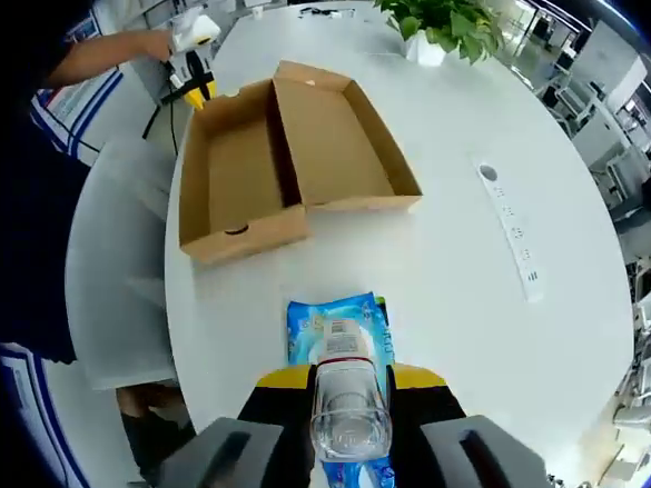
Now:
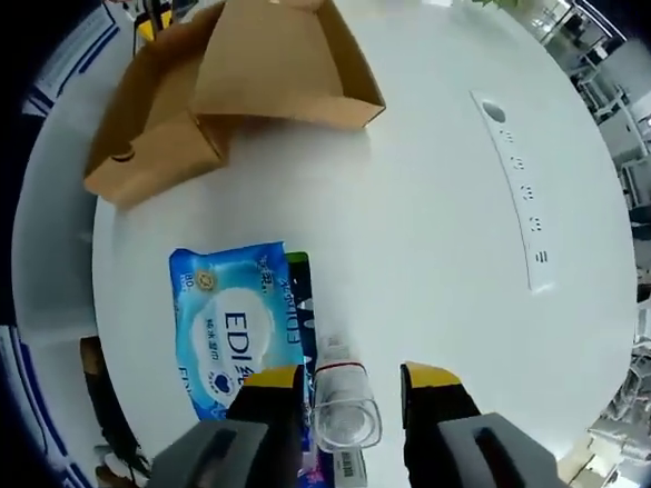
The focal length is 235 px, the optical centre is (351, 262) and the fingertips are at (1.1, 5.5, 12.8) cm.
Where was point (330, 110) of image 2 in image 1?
[393, 205]
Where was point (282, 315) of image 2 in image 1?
[380, 340]
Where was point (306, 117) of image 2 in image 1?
[375, 206]
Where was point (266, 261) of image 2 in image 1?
[367, 305]
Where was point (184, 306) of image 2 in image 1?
[301, 342]
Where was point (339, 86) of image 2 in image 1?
[385, 176]
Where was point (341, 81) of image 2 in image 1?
[385, 171]
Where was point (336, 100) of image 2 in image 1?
[396, 197]
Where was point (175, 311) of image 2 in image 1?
[288, 347]
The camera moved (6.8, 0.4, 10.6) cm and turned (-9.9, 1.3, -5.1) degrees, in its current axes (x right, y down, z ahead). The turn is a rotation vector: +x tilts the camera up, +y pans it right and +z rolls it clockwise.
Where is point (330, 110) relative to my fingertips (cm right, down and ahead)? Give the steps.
Same point in image 1: (393, 205)
Lens distortion: too large to triangulate
Depth by eye ≈ 16.0 cm
Right of the camera ≈ -1.6 cm
Down from the camera ≈ -12.3 cm
Offset = (right, down, depth) − fingertips = (-1.6, -12.3, 16.0) − (1.1, 5.5, 12.8) = (-2.7, -17.8, 3.2) cm
Would the fingertips close on that exact spot? no
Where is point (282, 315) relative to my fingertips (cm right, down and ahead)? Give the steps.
Same point in image 1: (380, 340)
Lens distortion: small
With the camera's turn undone = (380, 340) rotated by (9.9, -1.3, 5.1) degrees = (369, 299)
Disparity in x = 369 − 282 = 87 px
Pixels from centre = 369 − 351 = 18 px
Depth = (focal length × move right − pixels from centre × move ahead) / disparity = (235 × 6.8 − 18 × 10.6) / 87 = (1598 − 190.8) / 87 = 1407.2 / 87 = 16.2 cm
Right of the camera ≈ -5.0 cm
Down from the camera ≈ 3.8 cm
Offset = (right, down, depth) − fingertips = (-5.0, 3.8, 16.2) − (1.1, 5.5, 12.8) = (-6.1, -1.7, 3.4) cm
Would the fingertips close on that exact spot? no
